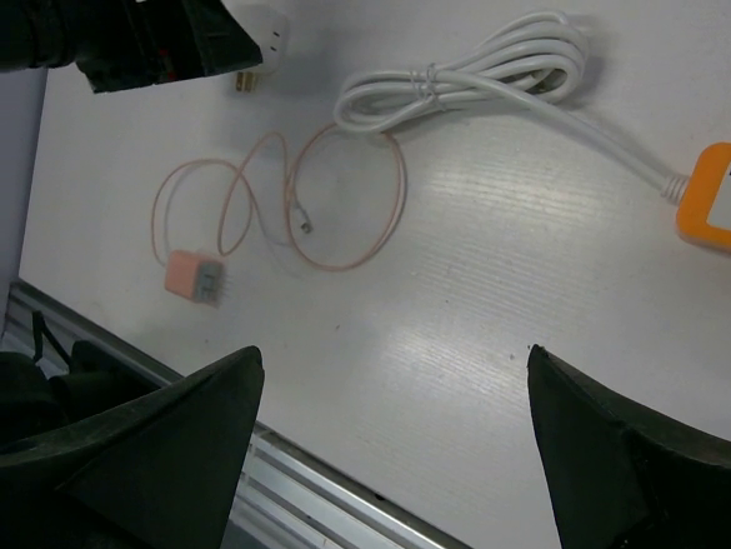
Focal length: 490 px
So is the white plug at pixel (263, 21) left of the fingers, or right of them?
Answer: left
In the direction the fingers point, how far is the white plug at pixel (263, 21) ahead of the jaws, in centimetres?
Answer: 37.4 cm
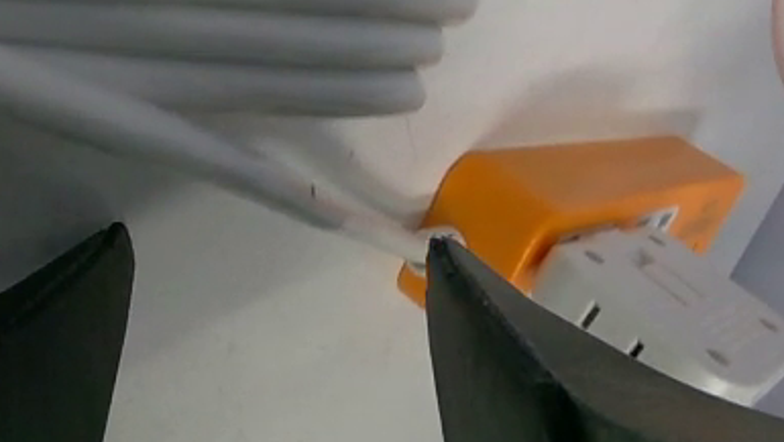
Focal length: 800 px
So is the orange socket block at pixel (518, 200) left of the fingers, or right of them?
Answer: right
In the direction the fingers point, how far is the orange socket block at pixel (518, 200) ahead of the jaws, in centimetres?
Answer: 4.2 cm
